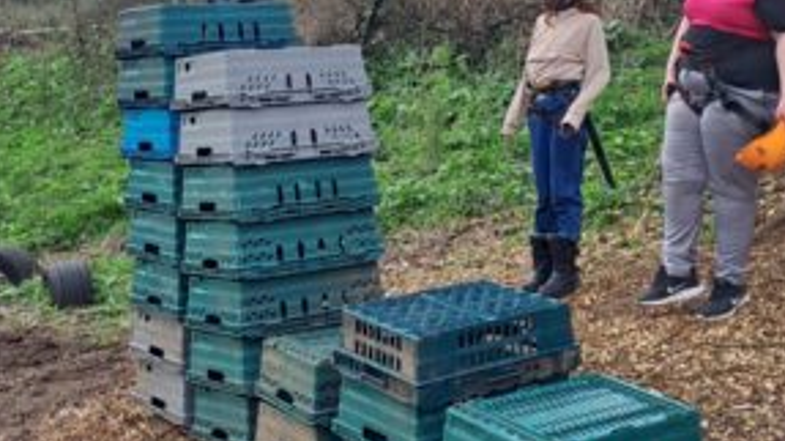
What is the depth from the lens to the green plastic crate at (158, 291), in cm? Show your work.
Opposite edges: (160, 262), (160, 312)
Actual size across the view ≈ 21.7 cm
Apparent size = 312 - 262 = 50 px
Focal length ≈ 1220 px
Distance from the camera = focal length * actual size / apparent size = 1220 * 21.7 / 50 = 529.5 cm
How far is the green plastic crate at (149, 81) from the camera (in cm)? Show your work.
Opposite edges: (116, 81), (173, 81)
Actual size across the view ≈ 24.7 cm
Apparent size = 173 - 116 = 57 px
Distance from the camera = focal length * actual size / apparent size = 1220 * 24.7 / 57 = 528.7 cm
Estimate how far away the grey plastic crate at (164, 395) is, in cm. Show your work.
Opposite edges: (135, 356), (186, 426)
Actual size across the view ≈ 38.2 cm
Apparent size = sqrt((186 - 135)^2 + (426 - 356)^2) = 87 px
Distance from the camera = focal length * actual size / apparent size = 1220 * 38.2 / 87 = 535.7 cm
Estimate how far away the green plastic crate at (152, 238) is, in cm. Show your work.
Opposite edges: (156, 212), (156, 262)
Actual size across the view ≈ 21.7 cm
Apparent size = 262 - 212 = 50 px
Distance from the camera = focal length * actual size / apparent size = 1220 * 21.7 / 50 = 529.5 cm
